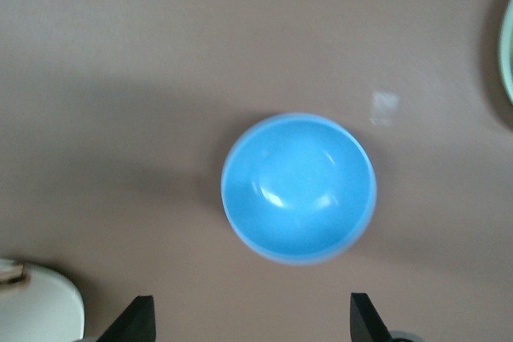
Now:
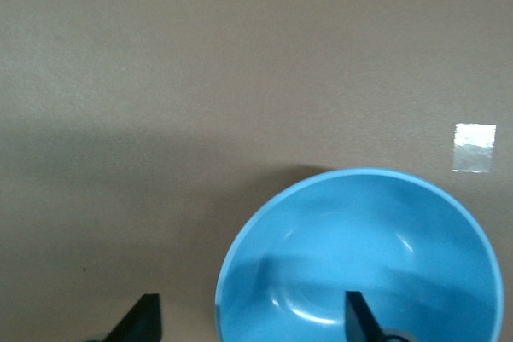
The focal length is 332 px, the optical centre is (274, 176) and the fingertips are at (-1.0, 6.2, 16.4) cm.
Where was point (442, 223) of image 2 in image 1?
[347, 150]
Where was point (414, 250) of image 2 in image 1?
[335, 166]
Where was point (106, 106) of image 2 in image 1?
[159, 70]
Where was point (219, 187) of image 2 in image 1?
[224, 123]
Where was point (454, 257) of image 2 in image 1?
[353, 171]
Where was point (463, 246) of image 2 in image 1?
[357, 166]
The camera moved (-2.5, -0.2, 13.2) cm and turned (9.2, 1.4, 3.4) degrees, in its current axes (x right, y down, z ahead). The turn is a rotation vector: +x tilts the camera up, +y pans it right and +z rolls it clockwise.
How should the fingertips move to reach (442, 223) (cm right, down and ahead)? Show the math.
Match in image 1: (347, 150)
Lens distortion: small
With the camera's turn undone = (347, 150) rotated by (-9.2, -1.4, -3.4) degrees = (338, 199)
Parallax in x = 338 − 442 = -104 px
Pixels from centre = 338 − 274 = 64 px
Depth = (focal length × move right − pixels from centre × move ahead) / parallax = (332 × (-2.5) − 64 × 13.2) / (-104) = (-830 − 844.8) / (-104) = -1674.8 / (-104) = 16.1 cm
Right of the camera = (x − centre x) × depth / focal length = (442 − 274) × 16.1 / 332 = 8.1 cm
Down from the camera = (y − centre y) × depth / focal length = (223 − 176) × 16.1 / 332 = 2.3 cm
From the fingertips = (right, down, depth) − fingertips = (8.1, 2.3, 16.1) − (-1.0, 6.2, 16.4) = (9.1, -3.9, -0.3) cm
Would the fingertips close on that exact spot? no
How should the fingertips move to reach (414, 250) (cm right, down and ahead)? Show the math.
Match in image 1: (335, 166)
Lens distortion: small
With the camera's turn undone = (335, 166) rotated by (-9.2, -1.4, -3.4) degrees = (328, 216)
Parallax in x = 328 − 414 = -86 px
Pixels from centre = 328 − 274 = 54 px
Depth = (focal length × move right − pixels from centre × move ahead) / parallax = (332 × (-2.5) − 54 × 13.2) / (-86) = (-830 − 712.8) / (-86) = -1542.8 / (-86) = 17.9 cm
Right of the camera = (x − centre x) × depth / focal length = (414 − 274) × 17.9 / 332 = 7.5 cm
Down from the camera = (y − centre y) × depth / focal length = (250 − 176) × 17.9 / 332 = 4.0 cm
From the fingertips = (right, down, depth) − fingertips = (7.5, 4.0, 17.9) − (-1.0, 6.2, 16.4) = (8.5, -2.2, 1.5) cm
Would the fingertips close on that exact spot? no
